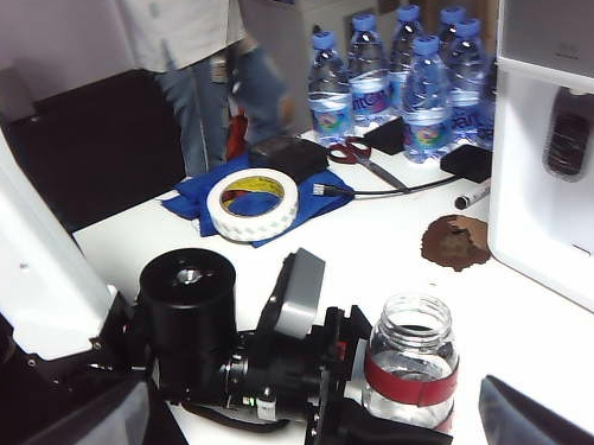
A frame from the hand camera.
<question>Relative to the camera, what is the 3D location of the bottle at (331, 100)? Give three values in inches along the axes x right, y down, z forward.</question>
<answer>[1.8, -8.8, 32.1]</answer>
